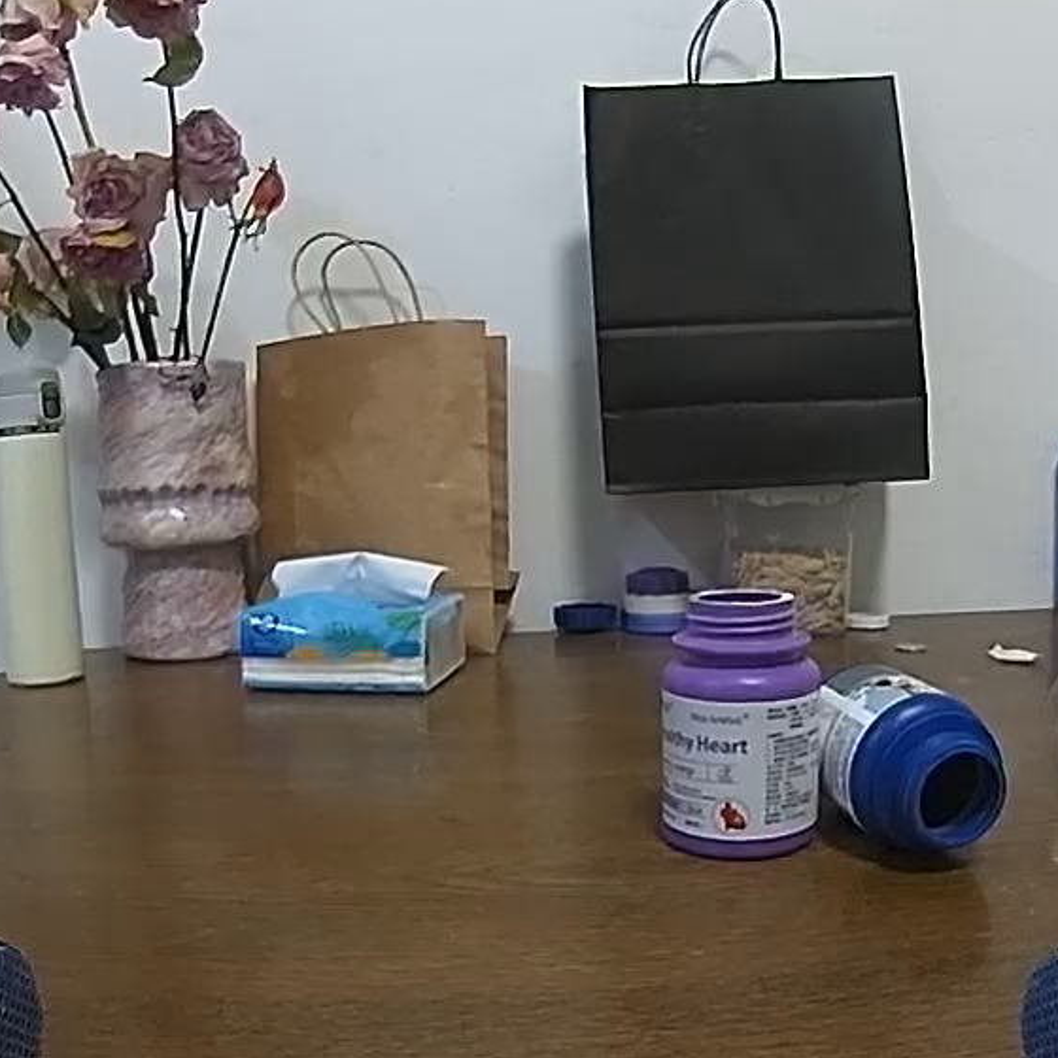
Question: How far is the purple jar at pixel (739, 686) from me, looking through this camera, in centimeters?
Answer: 43.9 centimeters

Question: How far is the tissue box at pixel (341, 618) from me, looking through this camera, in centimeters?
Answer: 77.5 centimeters

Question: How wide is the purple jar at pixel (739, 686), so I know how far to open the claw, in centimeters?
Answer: 6.2 centimeters

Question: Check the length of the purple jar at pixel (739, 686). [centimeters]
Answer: 10.4 centimeters

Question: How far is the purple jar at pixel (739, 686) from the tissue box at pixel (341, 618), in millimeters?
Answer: 395 millimeters

